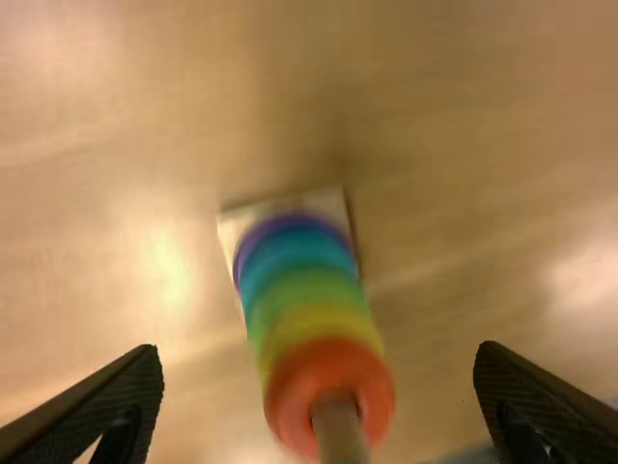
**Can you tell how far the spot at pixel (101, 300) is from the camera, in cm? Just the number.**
26.0

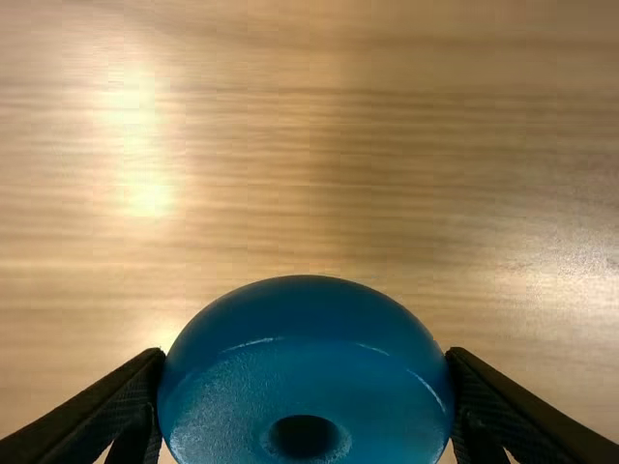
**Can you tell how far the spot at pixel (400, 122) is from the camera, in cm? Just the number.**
13.4

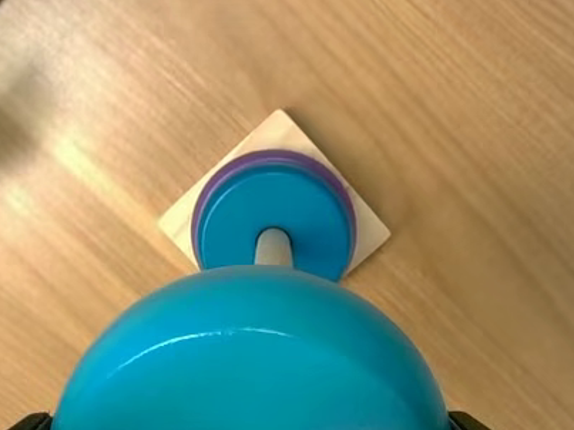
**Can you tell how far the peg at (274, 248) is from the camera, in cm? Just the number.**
21.1

